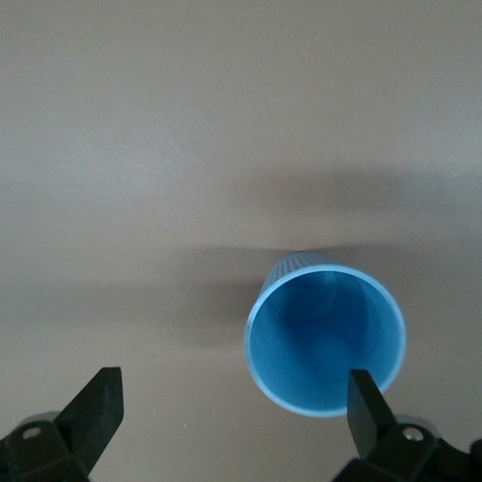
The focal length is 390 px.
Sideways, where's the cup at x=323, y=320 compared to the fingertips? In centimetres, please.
6.0 centimetres to the right
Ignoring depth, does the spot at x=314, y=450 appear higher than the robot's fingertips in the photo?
no
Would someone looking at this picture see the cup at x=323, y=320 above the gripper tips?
yes
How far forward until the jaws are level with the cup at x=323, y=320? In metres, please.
0.136 metres
